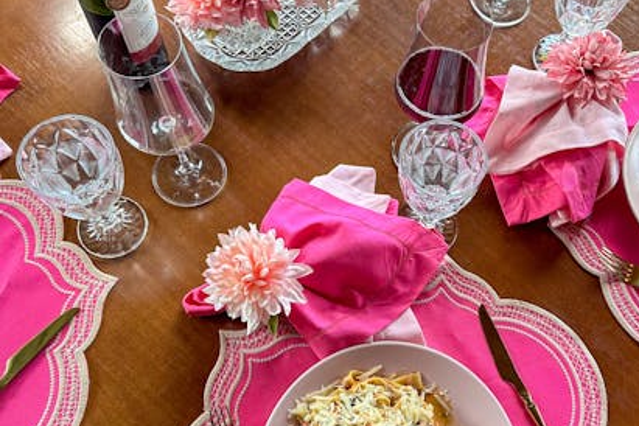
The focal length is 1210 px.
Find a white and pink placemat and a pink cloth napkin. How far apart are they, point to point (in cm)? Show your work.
White and pink placemat: pixel (456, 338), depth ≈ 120.3 cm
Pink cloth napkin: pixel (349, 260), depth ≈ 116.3 cm
Gap in the image plane ≈ 13.1 cm
Depth gap = 120.3 - 116.3 = 4.0 cm
Total distance = √(gap in the image plane² + depth gap²) = √(13.1² + 4.0²) = 13.7 cm
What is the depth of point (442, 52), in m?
1.228
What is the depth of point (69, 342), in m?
1.179
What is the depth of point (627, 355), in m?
1.208
